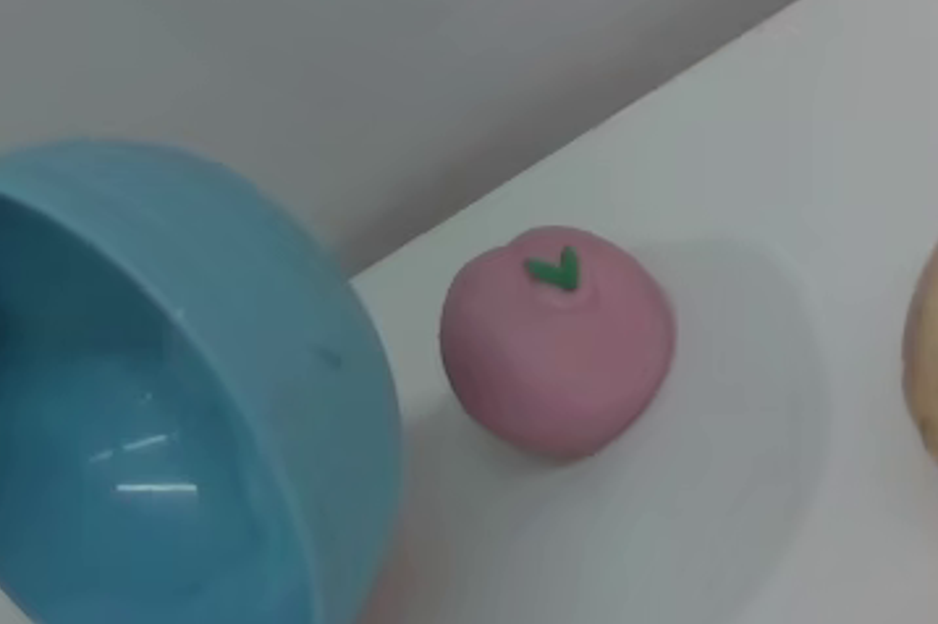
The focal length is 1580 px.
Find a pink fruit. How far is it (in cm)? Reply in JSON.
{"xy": [556, 336], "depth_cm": 44.8}
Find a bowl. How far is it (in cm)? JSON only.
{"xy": [161, 454], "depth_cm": 47.4}
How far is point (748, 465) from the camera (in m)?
0.406
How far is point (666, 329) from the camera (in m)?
0.455
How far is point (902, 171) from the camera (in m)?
0.421
